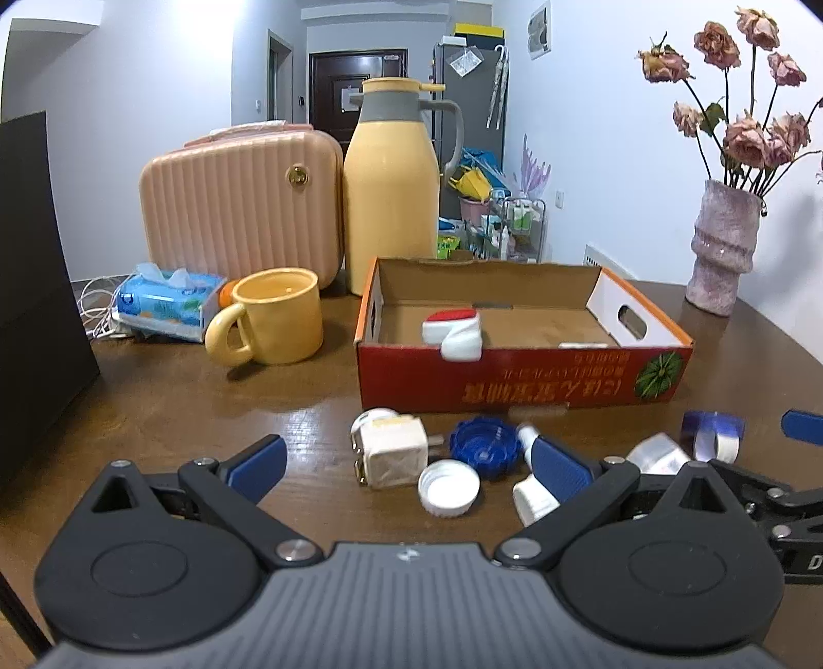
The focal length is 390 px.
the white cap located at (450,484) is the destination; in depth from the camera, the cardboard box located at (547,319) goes closer
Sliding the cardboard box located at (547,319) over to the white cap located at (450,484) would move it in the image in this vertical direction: down.
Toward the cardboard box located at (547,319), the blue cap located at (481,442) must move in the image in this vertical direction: up.
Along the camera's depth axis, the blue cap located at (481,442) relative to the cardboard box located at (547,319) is closer.
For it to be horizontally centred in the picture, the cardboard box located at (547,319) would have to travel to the left.
